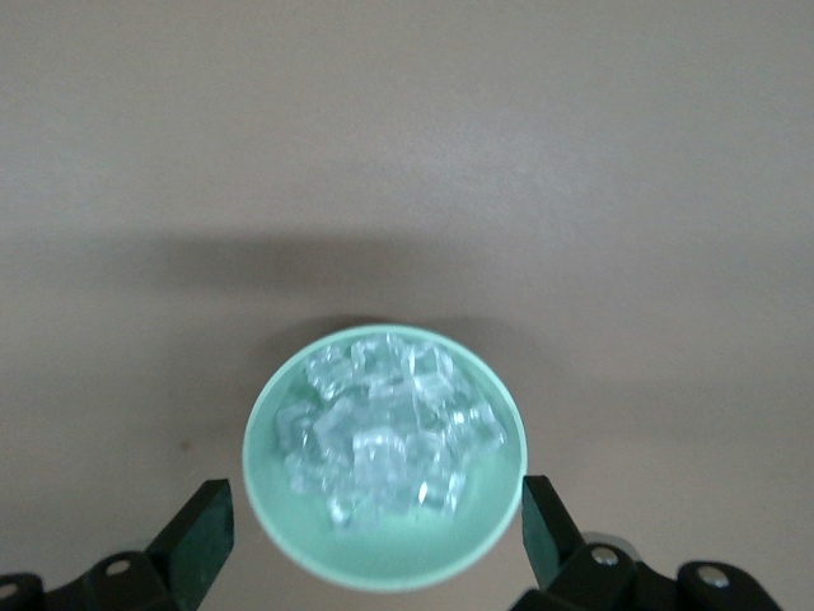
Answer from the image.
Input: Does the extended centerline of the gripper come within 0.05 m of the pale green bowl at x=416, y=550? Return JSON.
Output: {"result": false}
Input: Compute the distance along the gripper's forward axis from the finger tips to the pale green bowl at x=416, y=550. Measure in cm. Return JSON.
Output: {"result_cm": 8.0}
